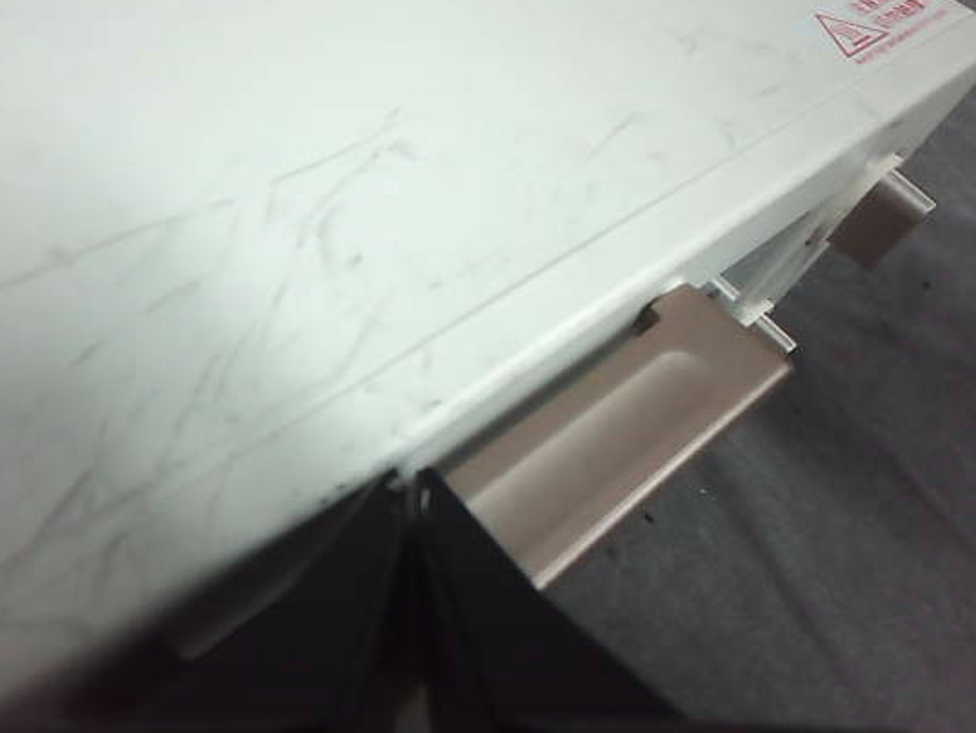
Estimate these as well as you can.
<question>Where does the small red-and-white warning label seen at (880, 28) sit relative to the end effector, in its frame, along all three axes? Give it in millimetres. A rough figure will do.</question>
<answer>right: 125, up: 61, forward: 129</answer>
